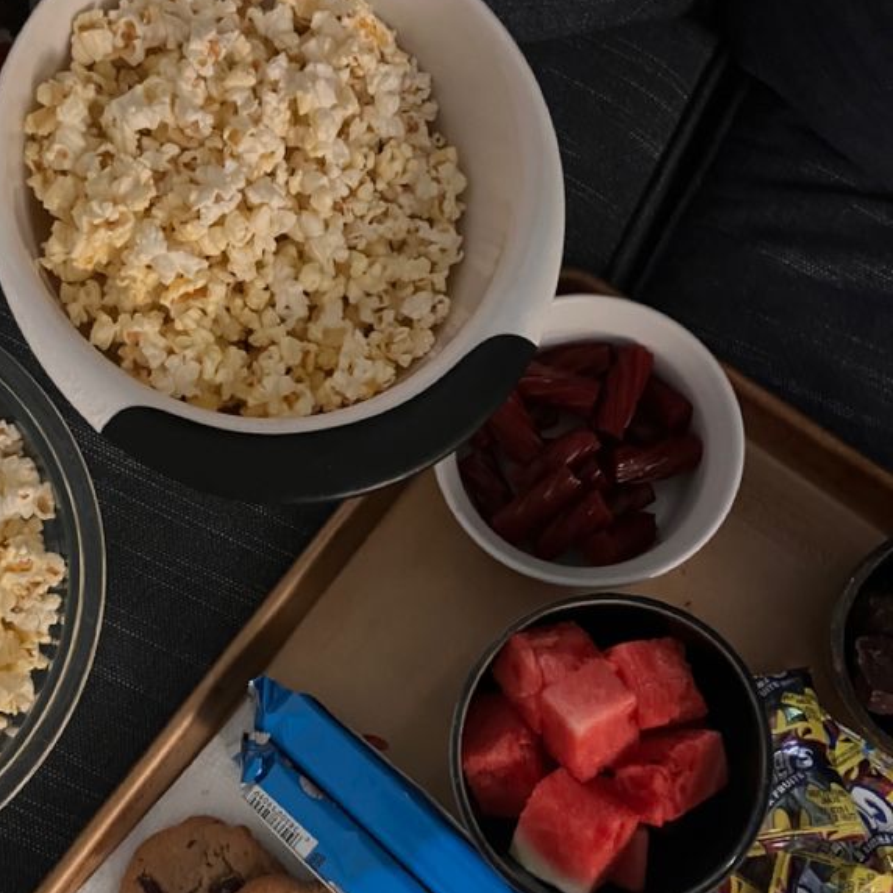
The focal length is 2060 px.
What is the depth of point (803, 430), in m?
0.845
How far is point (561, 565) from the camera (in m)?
0.820
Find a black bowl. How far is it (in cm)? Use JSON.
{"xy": [675, 842], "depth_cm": 81.4}
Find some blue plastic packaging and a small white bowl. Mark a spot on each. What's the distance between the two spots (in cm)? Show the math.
Blue plastic packaging: pixel (461, 875), depth ≈ 81.6 cm
Small white bowl: pixel (679, 494), depth ≈ 84.2 cm
Difference across the image ≈ 17.7 cm
Depth difference = 84.2 - 81.6 = 2.6 cm
Total distance = √(difference across the image² + depth difference²) = √(17.7² + 2.6²) = 17.9 cm
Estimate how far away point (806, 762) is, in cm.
82.6
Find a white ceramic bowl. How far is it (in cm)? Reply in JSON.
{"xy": [466, 116], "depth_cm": 77.1}
